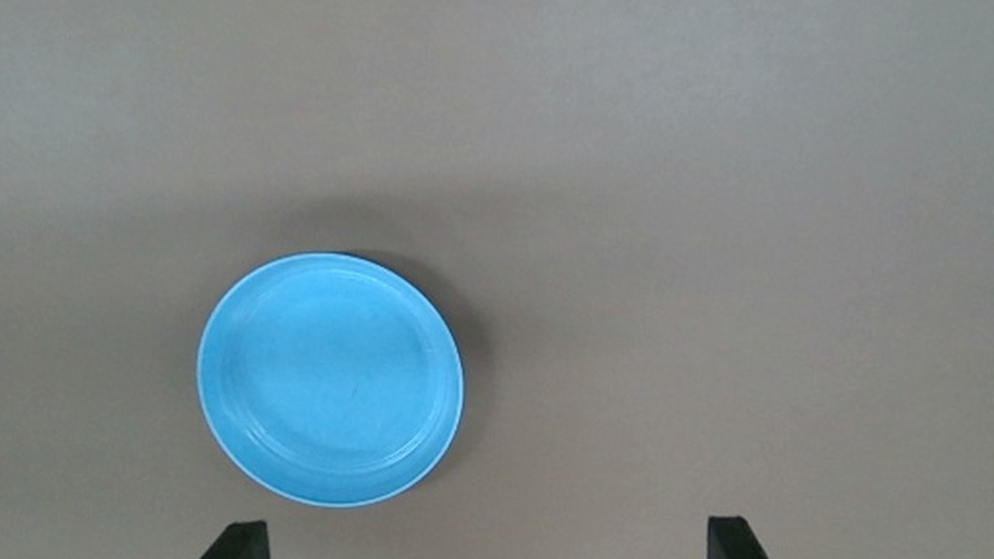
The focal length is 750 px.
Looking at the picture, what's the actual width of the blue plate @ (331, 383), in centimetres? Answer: 19.8 centimetres or so.
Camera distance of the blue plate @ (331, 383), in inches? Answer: 22.4 inches from the camera.
